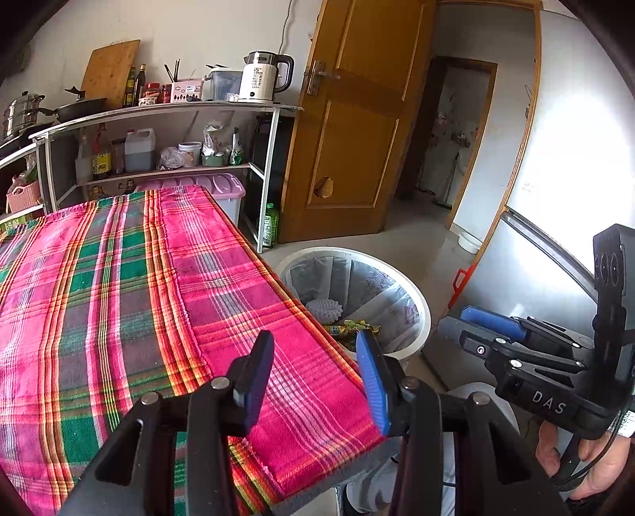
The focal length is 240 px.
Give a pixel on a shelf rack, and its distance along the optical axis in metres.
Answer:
[166, 119], 0.918 metres

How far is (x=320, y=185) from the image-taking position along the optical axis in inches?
48.79

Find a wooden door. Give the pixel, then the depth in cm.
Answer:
(348, 130), 110.3 cm

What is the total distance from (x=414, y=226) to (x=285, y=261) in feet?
6.486

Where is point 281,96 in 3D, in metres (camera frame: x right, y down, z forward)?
(-0.153, -0.848, 0.944)

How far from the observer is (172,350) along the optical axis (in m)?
0.167

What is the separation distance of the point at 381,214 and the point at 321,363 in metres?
1.565

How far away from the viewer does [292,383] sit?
173mm

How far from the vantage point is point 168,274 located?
23.8cm

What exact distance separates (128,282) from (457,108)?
3840 mm

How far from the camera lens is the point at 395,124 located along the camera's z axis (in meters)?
1.200

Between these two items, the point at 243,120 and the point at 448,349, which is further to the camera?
the point at 243,120

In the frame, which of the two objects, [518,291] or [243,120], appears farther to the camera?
[243,120]

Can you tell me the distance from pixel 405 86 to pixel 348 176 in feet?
2.278

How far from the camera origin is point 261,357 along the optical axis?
95 mm

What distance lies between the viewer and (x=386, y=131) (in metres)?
1.209

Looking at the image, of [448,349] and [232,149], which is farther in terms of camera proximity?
[232,149]

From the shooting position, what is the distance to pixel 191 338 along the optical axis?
18.2cm

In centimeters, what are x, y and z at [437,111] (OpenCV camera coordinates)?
(152.8, -200.0, 224.3)
